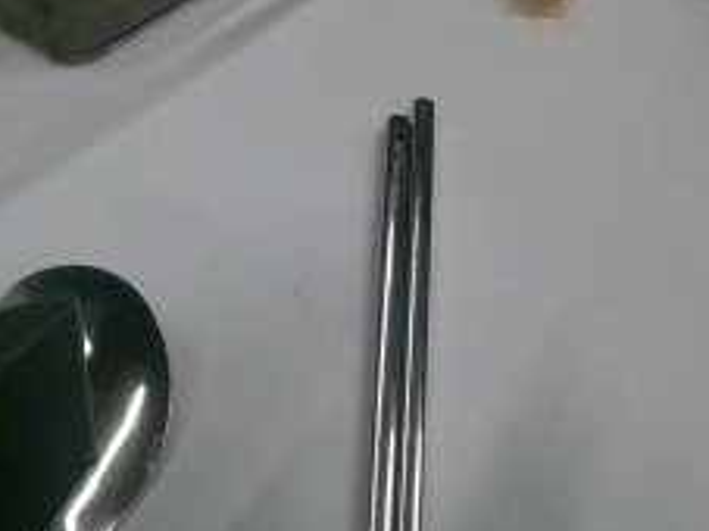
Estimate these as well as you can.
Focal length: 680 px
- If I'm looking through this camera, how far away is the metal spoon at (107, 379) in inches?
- Maybe 5 in.
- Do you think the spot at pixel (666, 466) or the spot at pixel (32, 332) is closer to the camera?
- That would be the spot at pixel (32, 332).
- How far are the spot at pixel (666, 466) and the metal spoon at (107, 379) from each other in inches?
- Roughly 5 in.
